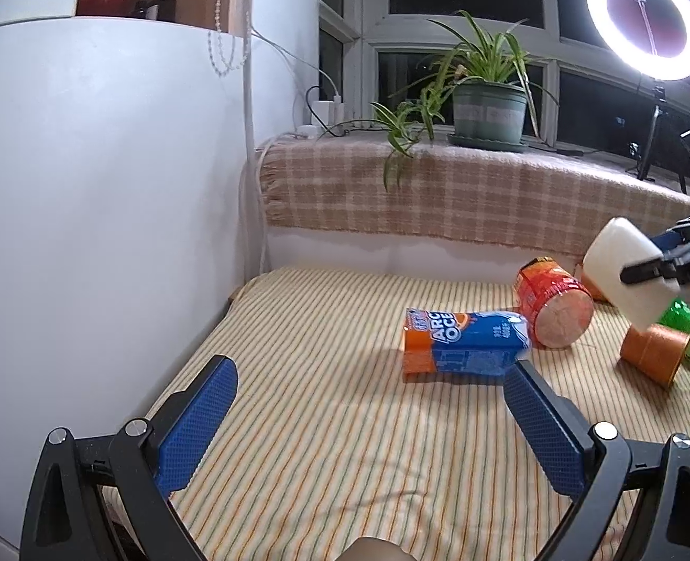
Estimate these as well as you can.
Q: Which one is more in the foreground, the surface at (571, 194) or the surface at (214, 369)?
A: the surface at (214, 369)
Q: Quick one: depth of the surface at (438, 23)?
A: 0.427 m
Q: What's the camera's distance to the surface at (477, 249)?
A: 0.462 m
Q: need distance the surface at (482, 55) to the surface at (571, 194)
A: 0.276 m
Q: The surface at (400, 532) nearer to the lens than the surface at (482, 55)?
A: yes
